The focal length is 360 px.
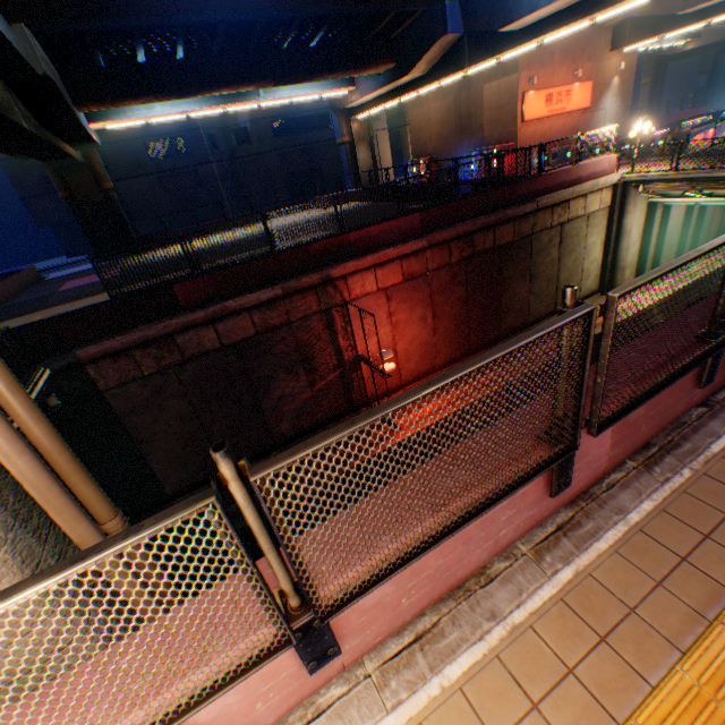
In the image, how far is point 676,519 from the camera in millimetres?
3246

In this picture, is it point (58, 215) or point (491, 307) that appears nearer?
point (491, 307)

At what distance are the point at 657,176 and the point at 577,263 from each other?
4.73 metres

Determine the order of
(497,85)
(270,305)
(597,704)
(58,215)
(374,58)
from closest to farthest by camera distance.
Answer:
(597,704), (270,305), (374,58), (497,85), (58,215)

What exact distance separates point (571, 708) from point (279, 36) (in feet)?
83.9

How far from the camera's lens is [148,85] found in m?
17.5

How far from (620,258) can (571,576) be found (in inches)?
864

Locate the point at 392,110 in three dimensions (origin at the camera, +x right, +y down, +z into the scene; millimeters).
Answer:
(3983, -33440, 48094)

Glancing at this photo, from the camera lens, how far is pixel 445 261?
1499cm

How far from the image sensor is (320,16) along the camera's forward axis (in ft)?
55.5

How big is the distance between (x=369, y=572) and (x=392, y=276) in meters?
12.8

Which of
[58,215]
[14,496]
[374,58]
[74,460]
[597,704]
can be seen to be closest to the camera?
[597,704]

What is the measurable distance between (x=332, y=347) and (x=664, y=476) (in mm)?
11277

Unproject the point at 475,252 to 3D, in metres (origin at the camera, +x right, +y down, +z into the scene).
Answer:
(4.84, -4.74, 15.57)

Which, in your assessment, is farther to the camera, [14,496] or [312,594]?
[14,496]

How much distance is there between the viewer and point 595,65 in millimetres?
25312

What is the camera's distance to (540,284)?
18.4 metres

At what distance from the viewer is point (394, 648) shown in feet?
9.06

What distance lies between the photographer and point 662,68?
4741 centimetres

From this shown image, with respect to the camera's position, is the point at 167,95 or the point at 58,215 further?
the point at 58,215

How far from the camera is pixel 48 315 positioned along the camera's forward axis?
14.8m

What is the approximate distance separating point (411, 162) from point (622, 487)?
35533 mm

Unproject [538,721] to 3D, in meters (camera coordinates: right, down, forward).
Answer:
(1.13, 2.29, 2.32)
